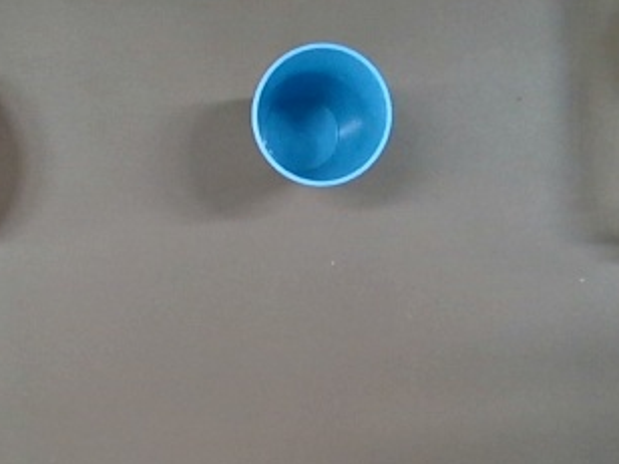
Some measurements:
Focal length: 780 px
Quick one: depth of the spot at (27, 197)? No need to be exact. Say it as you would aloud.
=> five hundred fifty-six millimetres
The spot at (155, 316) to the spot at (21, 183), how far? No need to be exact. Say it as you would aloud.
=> one hundred thirty-eight millimetres
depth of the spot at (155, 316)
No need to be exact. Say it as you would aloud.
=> five hundred seventy millimetres
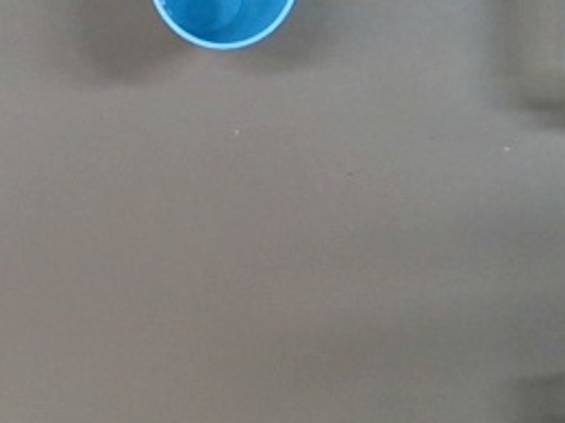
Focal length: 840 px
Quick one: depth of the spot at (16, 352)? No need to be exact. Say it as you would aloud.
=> five hundred seventy-four millimetres
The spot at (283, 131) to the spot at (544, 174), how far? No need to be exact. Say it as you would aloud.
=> one hundred eighty-eight millimetres
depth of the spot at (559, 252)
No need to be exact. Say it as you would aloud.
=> six hundred forty-five millimetres
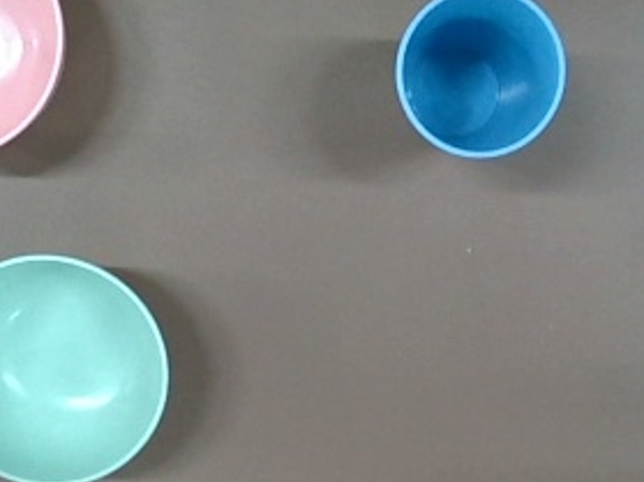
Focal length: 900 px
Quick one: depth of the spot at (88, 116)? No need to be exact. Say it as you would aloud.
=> five hundred fifty-five millimetres
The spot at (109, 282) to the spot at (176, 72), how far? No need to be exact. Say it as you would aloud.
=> one hundred thirty-three millimetres
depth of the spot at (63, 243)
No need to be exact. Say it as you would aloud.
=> five hundred sixty-two millimetres
